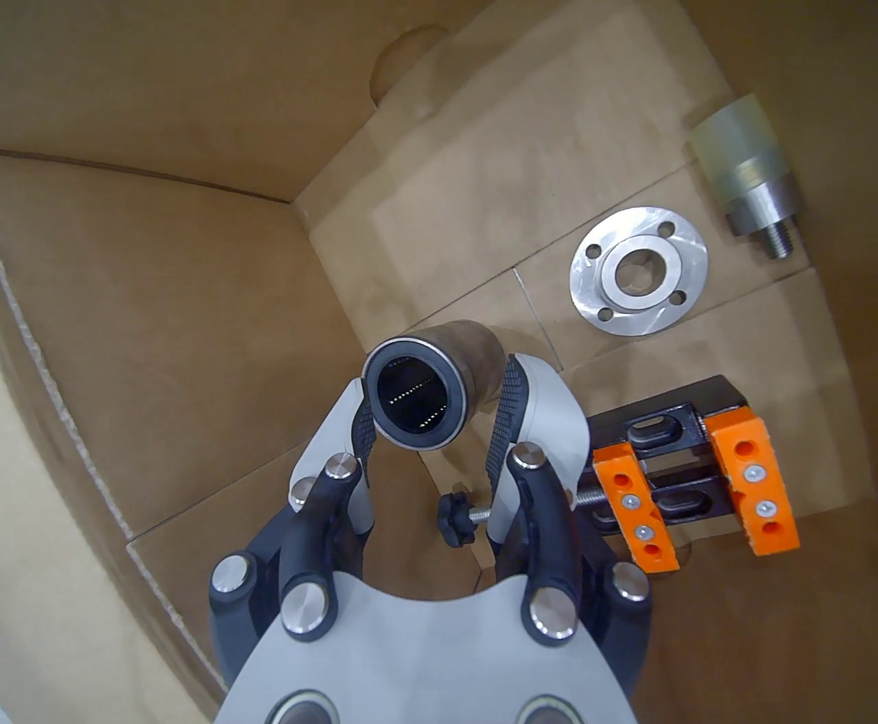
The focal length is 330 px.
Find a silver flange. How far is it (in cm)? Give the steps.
Location: (637, 271)
Edge pixels: (638, 207), (638, 335)
Size in the image = 335 - 207 = 128 px
Physical size ≈ 5.9 cm
Depth = focal length × physical size / size in the image = 330 × 5.9 / 128 = 15.2 cm
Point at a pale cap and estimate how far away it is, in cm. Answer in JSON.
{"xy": [748, 179], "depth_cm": 11.6}
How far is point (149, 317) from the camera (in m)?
0.127
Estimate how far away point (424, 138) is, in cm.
17.5
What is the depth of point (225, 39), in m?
0.119
